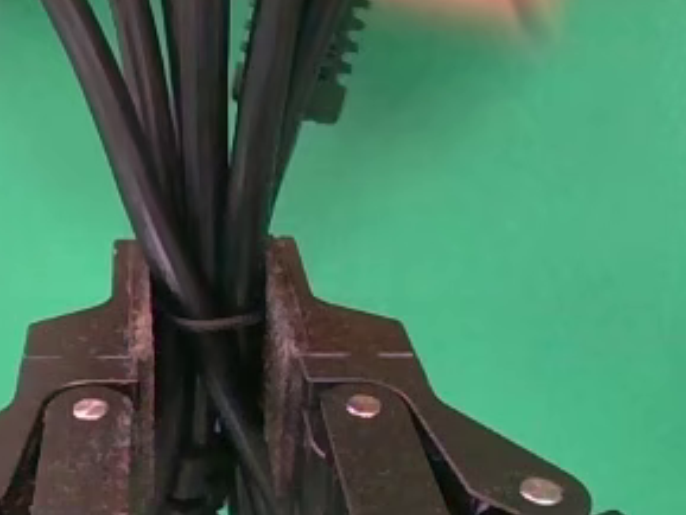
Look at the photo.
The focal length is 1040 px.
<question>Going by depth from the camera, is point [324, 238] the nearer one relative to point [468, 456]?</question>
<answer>No</answer>
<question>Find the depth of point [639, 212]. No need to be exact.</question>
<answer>Roughly 310 millimetres from the viewpoint.</answer>
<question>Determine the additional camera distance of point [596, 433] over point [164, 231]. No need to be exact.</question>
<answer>by 166 millimetres</answer>
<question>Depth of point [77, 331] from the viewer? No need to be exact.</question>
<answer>About 135 millimetres.</answer>
